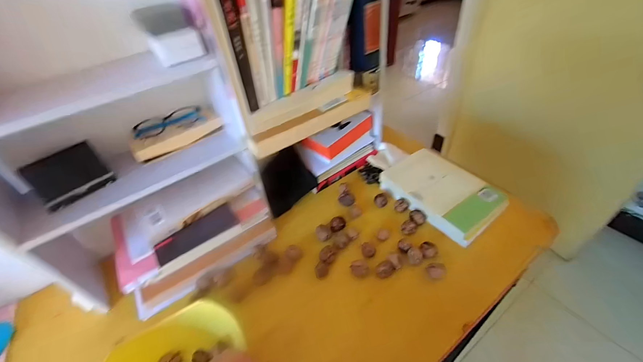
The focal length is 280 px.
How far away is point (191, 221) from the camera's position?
0.526m

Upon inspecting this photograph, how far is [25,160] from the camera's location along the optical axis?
43.3 cm

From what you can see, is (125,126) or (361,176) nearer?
(125,126)

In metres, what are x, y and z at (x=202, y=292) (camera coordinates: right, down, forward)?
(-0.235, 0.220, 0.549)

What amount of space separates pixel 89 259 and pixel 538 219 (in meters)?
0.984

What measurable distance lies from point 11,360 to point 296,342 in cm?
52.5

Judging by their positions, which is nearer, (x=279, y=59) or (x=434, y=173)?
(x=279, y=59)

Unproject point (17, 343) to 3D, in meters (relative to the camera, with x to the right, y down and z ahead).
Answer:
(-0.577, 0.308, 0.530)

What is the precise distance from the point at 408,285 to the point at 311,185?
318 mm

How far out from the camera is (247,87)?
0.480 metres

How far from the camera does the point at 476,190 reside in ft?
2.149

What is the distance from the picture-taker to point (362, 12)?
0.558 m

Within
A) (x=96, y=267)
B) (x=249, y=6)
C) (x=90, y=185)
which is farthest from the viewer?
(x=96, y=267)

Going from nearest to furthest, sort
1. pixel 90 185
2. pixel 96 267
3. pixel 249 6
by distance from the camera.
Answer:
pixel 249 6
pixel 90 185
pixel 96 267

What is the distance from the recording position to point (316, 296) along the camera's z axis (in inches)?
20.99

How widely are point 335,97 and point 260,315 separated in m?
0.450

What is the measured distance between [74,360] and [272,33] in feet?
2.397

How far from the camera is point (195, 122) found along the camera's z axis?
55.9 centimetres

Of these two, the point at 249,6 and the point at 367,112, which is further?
the point at 367,112

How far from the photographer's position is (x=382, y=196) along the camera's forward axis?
2.225 feet

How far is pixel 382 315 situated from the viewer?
526 millimetres

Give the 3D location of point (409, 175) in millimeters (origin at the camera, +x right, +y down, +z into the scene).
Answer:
(235, -14, 746)

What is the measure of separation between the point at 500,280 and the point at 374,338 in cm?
31.4
